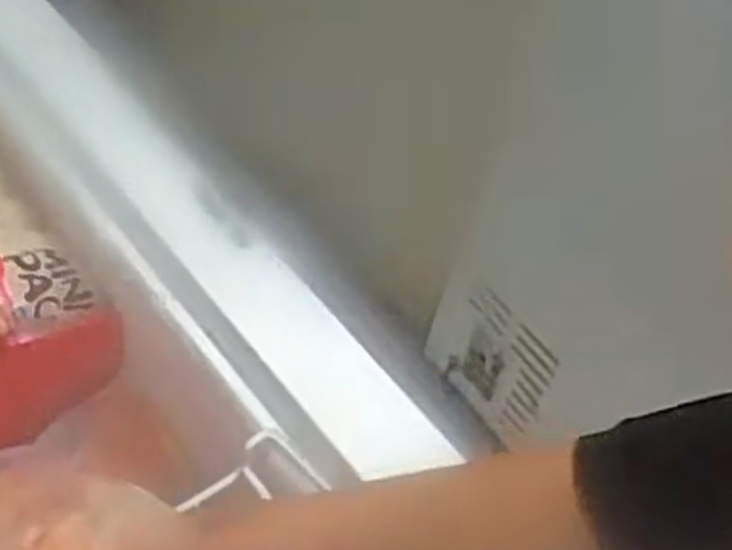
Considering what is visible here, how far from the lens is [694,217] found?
4.049ft

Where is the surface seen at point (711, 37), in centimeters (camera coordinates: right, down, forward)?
(33.4, -23.0, 106.7)

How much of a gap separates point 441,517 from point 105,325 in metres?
0.330

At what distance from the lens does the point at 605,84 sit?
1.136 meters

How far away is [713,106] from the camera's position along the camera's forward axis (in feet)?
3.729

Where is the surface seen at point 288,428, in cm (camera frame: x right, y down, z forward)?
(-4.4, 8.7, 57.1)

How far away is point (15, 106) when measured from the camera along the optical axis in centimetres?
75.6

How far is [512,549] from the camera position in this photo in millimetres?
478

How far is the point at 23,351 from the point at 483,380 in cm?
87.0

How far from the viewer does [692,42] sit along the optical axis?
1072 millimetres

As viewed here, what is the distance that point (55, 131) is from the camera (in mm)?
763

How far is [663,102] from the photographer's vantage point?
1.133 metres

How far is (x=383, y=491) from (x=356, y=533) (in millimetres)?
25

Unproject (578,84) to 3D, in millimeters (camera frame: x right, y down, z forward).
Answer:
(226, -204, 1158)

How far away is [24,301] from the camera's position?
673 millimetres

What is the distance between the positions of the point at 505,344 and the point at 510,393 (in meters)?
0.080
